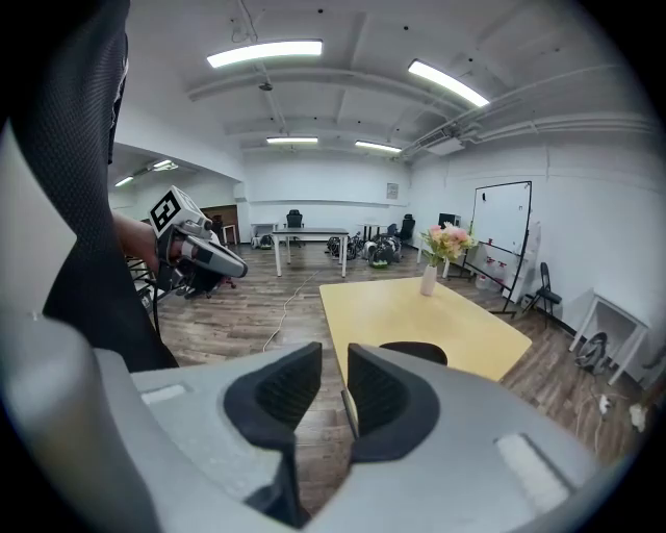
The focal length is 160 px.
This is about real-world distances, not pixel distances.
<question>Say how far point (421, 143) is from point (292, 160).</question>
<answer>about 3.98 m</answer>
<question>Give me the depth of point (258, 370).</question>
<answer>about 0.06 m</answer>
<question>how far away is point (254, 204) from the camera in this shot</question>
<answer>about 4.92 m</answer>
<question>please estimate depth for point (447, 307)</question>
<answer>about 0.53 m</answer>
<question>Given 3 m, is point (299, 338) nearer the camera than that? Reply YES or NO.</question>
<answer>YES</answer>
